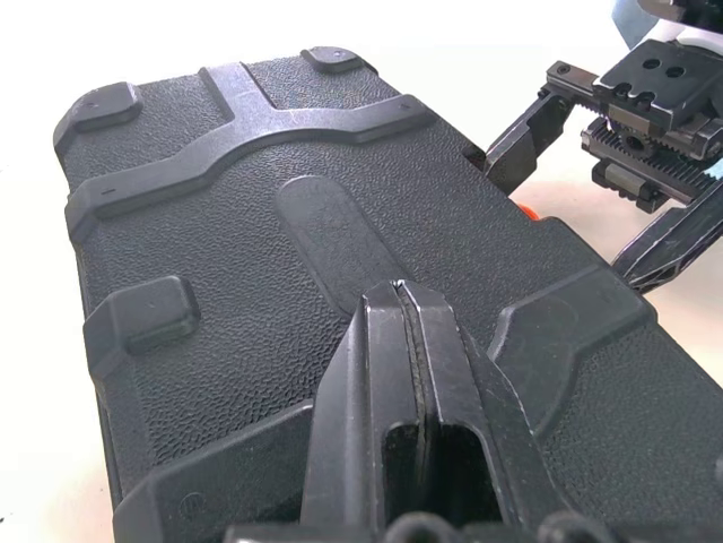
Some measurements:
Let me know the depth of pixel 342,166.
About 15.7 cm.
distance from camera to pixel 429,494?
About 6.1 cm.
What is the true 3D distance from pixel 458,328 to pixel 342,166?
About 9.9 cm.
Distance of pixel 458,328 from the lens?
About 7.3 cm.
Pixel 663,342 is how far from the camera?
About 11.7 cm.
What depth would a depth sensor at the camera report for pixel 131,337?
About 10.9 cm.
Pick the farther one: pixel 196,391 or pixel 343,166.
Pixel 343,166.
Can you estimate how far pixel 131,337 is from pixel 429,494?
About 8.3 cm.
